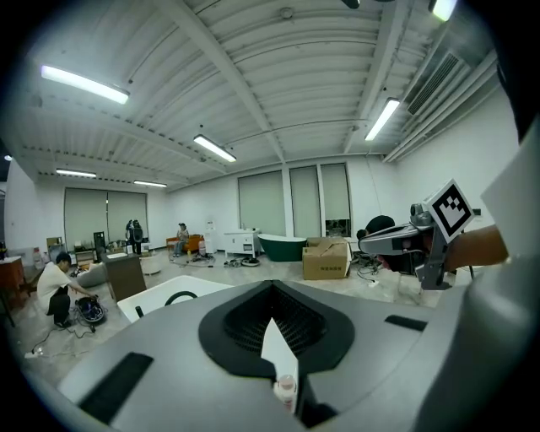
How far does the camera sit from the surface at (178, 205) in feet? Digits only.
15.9
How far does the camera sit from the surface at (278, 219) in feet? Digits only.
12.6
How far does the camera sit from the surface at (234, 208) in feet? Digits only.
13.5
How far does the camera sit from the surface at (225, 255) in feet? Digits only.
12.2
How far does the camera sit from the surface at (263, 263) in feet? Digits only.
10.2
